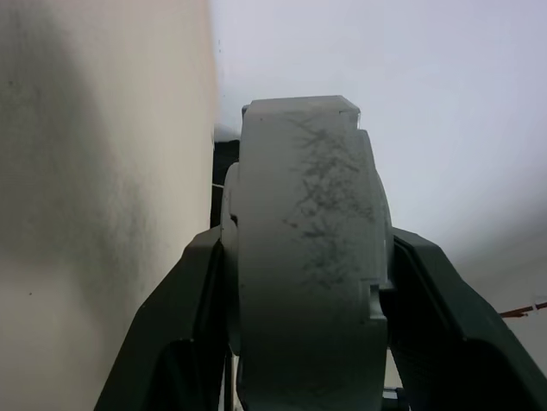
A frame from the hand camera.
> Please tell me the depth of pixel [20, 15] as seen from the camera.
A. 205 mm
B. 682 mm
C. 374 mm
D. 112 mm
D. 112 mm
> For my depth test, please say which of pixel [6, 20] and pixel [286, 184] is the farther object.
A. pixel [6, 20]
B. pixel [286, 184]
A. pixel [6, 20]
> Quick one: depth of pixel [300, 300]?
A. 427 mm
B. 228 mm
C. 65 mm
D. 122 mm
C. 65 mm
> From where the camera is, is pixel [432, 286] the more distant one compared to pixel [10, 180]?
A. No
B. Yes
A. No
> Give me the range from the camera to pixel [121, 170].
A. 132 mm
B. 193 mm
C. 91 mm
B. 193 mm
